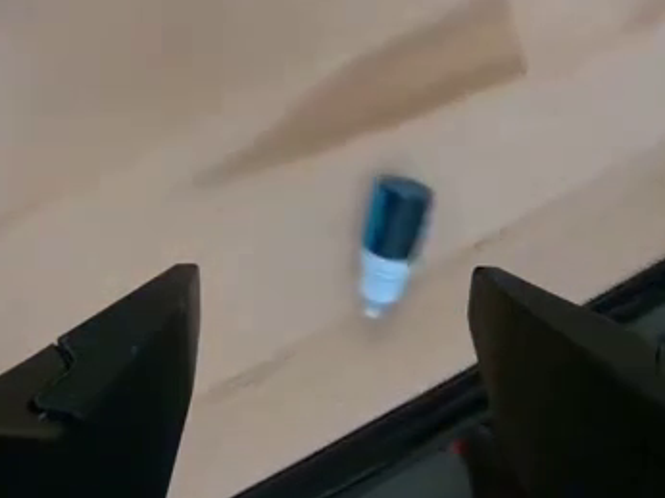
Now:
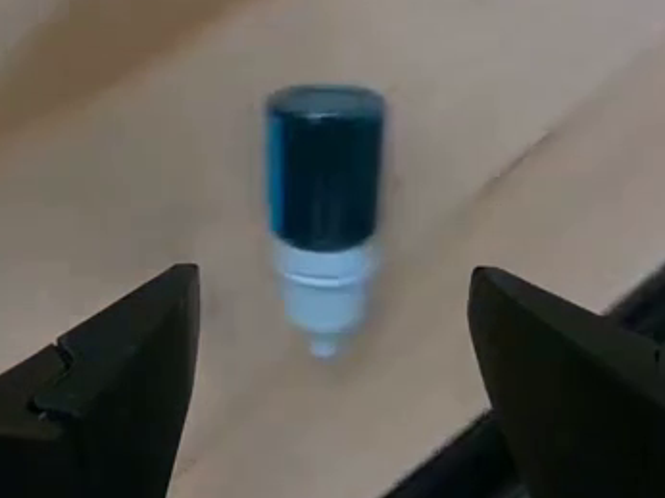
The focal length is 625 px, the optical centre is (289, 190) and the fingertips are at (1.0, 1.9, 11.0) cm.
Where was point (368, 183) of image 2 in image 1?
[414, 230]
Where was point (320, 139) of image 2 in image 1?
[400, 207]
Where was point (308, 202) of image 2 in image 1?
[387, 237]
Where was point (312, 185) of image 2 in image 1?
[391, 229]
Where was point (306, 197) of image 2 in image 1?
[386, 234]
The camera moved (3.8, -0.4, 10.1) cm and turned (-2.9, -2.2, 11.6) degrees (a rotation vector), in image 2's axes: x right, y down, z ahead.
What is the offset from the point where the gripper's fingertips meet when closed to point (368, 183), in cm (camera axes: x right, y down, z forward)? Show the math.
In image 1: (414, 230)
Lens distortion: small
With the camera's turn undone = (414, 230) rotated by (2.9, 2.2, -11.6) degrees = (441, 170)
Parallax in x = 441 - 368 = 73 px
Pixels from centre = 441 - 289 = 152 px
Depth = (focal length * move right - pixels from centre * move ahead) / parallax = (625 * 3.8 - 152 * 10.1) / 73 = (2375 - 1535.2) / 73 = 839.8 / 73 = 11.5 cm
Right of the camera = (x - centre x) * depth / focal length = (368 - 289) * 11.5 / 625 = 1.5 cm
Down from the camera = (y - centre y) * depth / focal length = (183 - 190) * 11.5 / 625 = -0.1 cm
From the fingertips = (right, down, depth) - fingertips = (1.5, -0.1, 11.5) - (1.0, 1.9, 11.0) = (0.5, -2.0, 0.5) cm
Between the fingers? maybe
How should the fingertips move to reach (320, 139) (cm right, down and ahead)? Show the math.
In image 1: (400, 207)
Lens distortion: small
With the camera's turn undone = (400, 207) rotated by (2.9, 2.2, -11.6) degrees = (423, 150)
Parallax in x = 423 - 320 = 103 px
Pixels from centre = 423 - 289 = 134 px
Depth = (focal length * move right - pixels from centre * move ahead) / parallax = (625 * 3.8 - 134 * 10.1) / 103 = (2375 - 1353.4) / 103 = 1021.6 / 103 = 9.9 cm
Right of the camera = (x - centre x) * depth / focal length = (320 - 289) * 9.9 / 625 = 0.5 cm
Down from the camera = (y - centre y) * depth / focal length = (139 - 190) * 9.9 / 625 = -0.8 cm
From the fingertips = (right, down, depth) - fingertips = (0.5, -0.8, 9.9) - (1.0, 1.9, 11.0) = (-0.5, -2.7, -1.1) cm
Between the fingers? no
